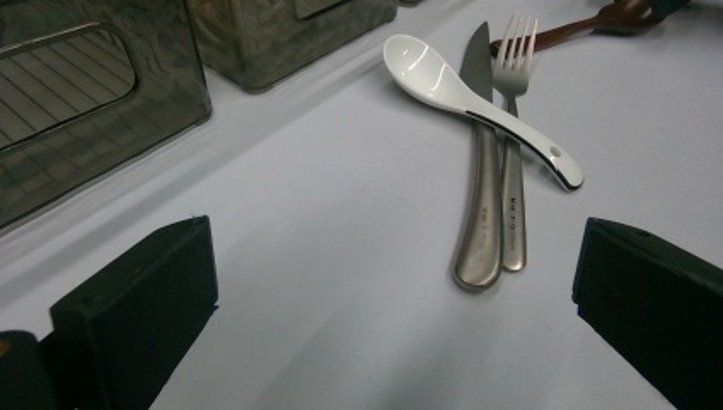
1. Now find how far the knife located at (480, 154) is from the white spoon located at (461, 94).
0.04 metres
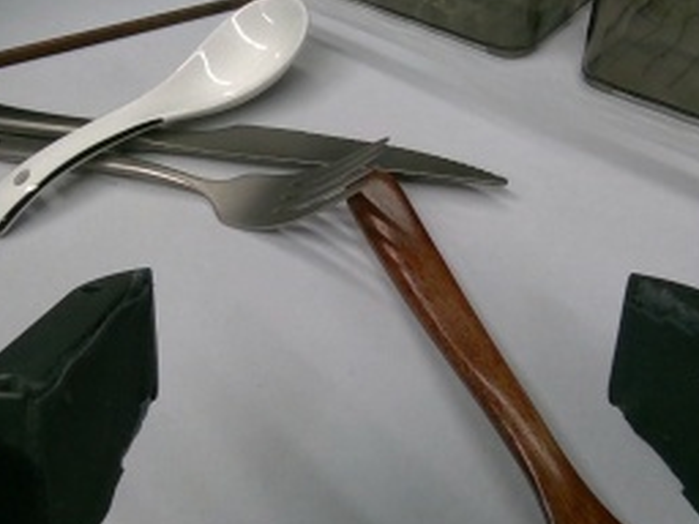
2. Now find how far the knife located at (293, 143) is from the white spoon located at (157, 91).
0.06 metres
